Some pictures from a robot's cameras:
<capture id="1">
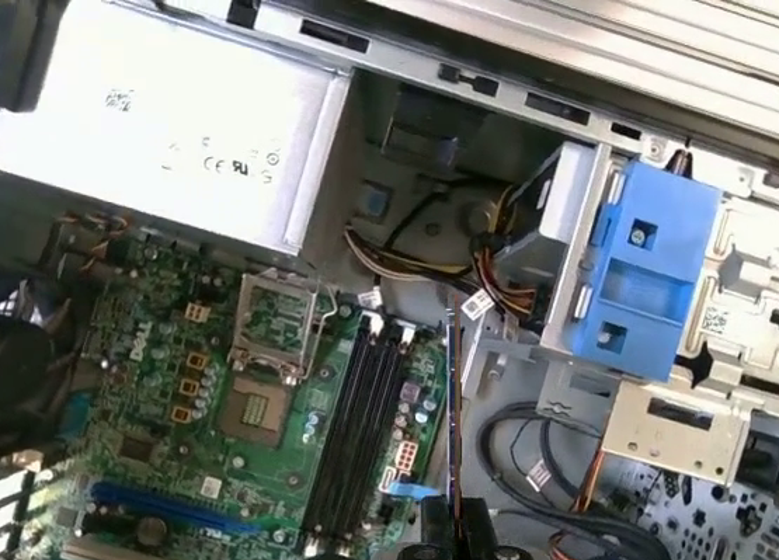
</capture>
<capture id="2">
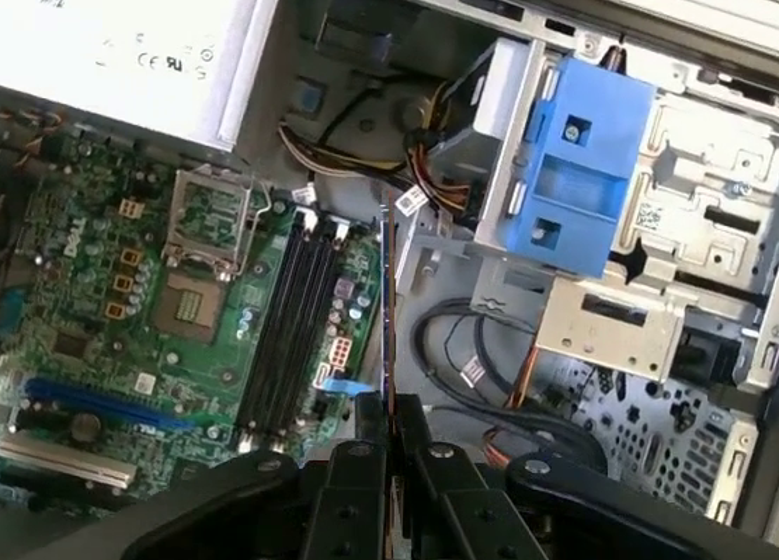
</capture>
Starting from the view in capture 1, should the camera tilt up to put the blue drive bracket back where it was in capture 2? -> no
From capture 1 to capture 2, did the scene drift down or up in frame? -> up
